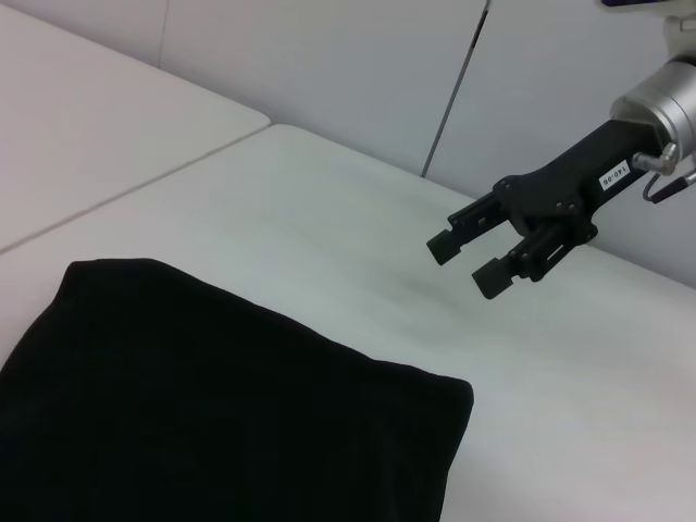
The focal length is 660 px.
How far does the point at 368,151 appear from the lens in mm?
848

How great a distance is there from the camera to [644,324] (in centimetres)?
64.6

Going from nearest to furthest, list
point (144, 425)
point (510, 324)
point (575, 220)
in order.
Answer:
point (144, 425) < point (575, 220) < point (510, 324)

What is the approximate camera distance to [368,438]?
1.266 ft

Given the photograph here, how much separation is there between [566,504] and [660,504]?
0.242 ft

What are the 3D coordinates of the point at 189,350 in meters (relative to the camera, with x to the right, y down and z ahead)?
(-0.092, 0.052, 0.404)

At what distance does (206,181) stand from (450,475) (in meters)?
0.374

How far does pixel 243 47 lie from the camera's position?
84.5 centimetres

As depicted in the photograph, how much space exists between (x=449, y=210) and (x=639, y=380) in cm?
28.6

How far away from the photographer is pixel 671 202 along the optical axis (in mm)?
759

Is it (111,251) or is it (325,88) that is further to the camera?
(325,88)

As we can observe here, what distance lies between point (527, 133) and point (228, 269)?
0.434 meters

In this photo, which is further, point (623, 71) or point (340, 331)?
point (623, 71)

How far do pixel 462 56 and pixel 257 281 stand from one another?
1.358ft

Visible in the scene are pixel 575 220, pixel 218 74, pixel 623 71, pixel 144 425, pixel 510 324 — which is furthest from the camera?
pixel 218 74

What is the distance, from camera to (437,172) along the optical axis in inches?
32.73

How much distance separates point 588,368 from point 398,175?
35.1 cm

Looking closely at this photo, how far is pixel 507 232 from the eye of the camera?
0.752 m

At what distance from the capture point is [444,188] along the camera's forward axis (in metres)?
0.817

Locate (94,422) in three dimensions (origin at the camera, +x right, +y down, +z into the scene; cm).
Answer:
(-12.8, 8.2, 34.7)

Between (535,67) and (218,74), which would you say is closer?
(535,67)

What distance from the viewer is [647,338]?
2.044 ft

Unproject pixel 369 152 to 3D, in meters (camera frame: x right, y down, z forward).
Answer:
(0.036, -0.144, 0.848)
